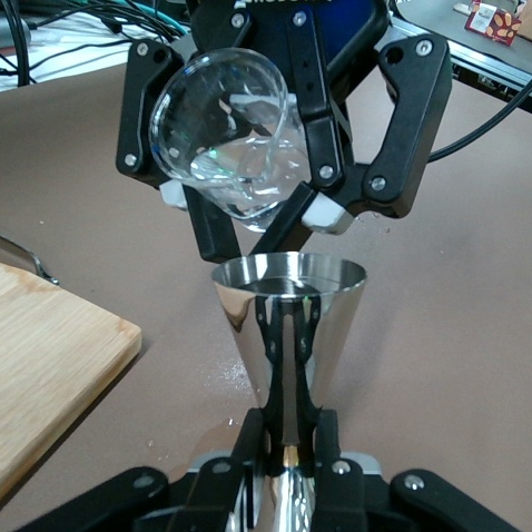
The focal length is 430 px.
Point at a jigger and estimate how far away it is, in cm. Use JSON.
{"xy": [288, 323], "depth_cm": 11.7}
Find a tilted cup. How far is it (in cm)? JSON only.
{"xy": [226, 134], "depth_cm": 17.4}
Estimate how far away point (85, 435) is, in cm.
20.9
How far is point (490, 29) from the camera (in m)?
1.898
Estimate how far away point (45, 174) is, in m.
0.346
